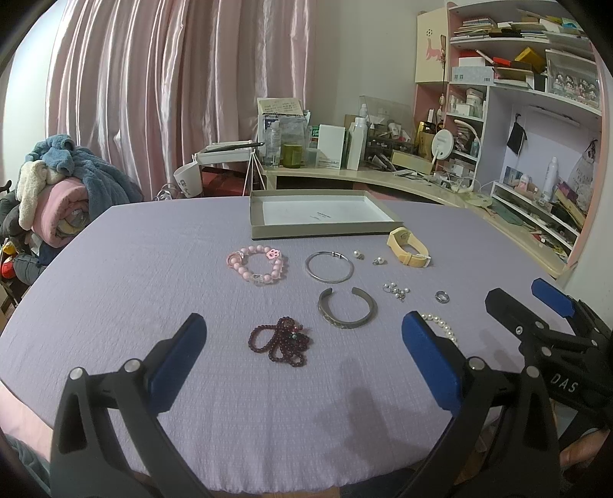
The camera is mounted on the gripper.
the spot at (212, 298) depth (centimetres)	27
the spot at (442, 426) depth (centimetres)	14
the spot at (412, 407) depth (centimetres)	17
the spot at (311, 172) depth (centimetres)	87
the spot at (170, 85) depth (centimetres)	76
